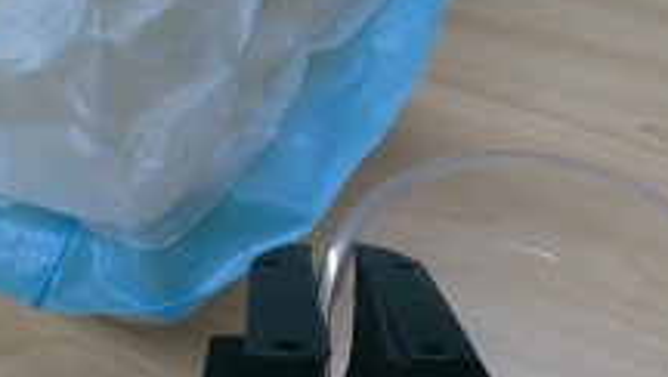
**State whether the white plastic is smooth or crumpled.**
crumpled

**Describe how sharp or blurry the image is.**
slightly soft and low-resolution

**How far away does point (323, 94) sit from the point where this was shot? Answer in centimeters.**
15.2

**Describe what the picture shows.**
A black gripper's two fingers straddle the rim of a clear, round container on a light wood-grain surface, beside crumpled white and blue plastic.

